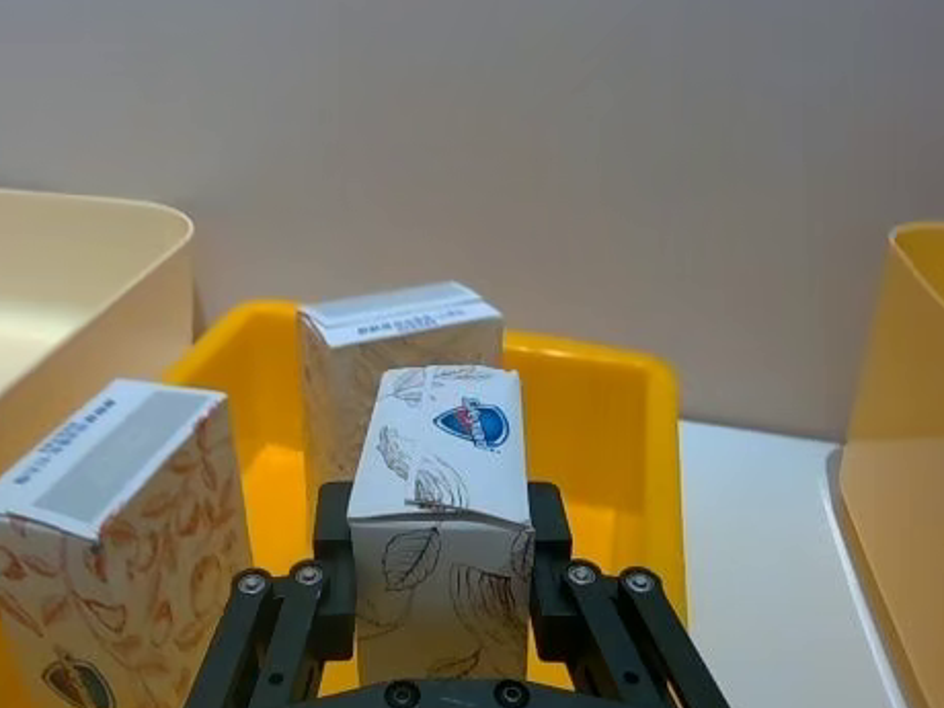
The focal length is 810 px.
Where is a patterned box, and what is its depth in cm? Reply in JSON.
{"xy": [111, 548], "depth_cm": 17.0}
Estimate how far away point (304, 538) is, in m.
0.316
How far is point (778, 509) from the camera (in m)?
0.344
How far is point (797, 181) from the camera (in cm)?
34.5
